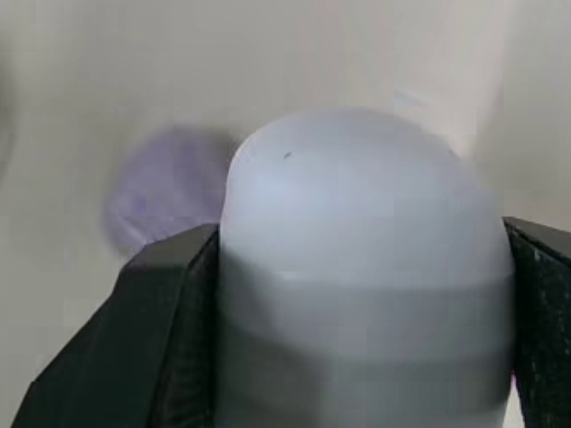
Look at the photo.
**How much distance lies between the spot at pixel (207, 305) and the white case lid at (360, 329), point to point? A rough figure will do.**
2cm.

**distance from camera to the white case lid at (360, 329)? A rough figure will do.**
8cm.

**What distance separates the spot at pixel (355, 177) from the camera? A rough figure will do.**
8cm.

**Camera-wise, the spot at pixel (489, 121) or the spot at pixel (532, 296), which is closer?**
The spot at pixel (532, 296).

